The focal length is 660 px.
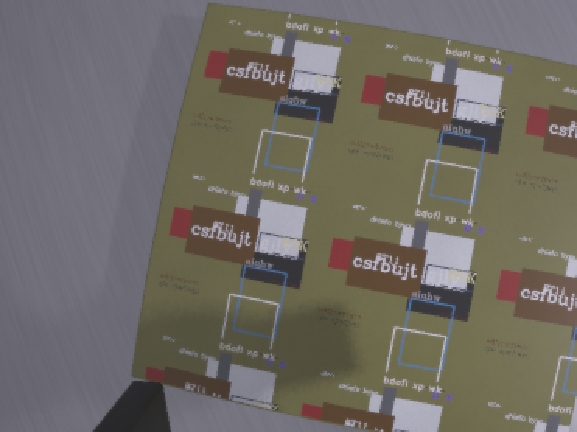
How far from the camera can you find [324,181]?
0.683 feet

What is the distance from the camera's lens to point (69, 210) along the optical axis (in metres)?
0.261

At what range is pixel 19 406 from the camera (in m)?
0.259

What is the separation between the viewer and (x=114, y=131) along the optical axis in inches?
10.22

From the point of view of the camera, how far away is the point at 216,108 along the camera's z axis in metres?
0.216

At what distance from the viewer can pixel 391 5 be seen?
24.4cm

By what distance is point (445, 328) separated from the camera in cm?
19.8

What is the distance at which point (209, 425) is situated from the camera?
0.802 ft
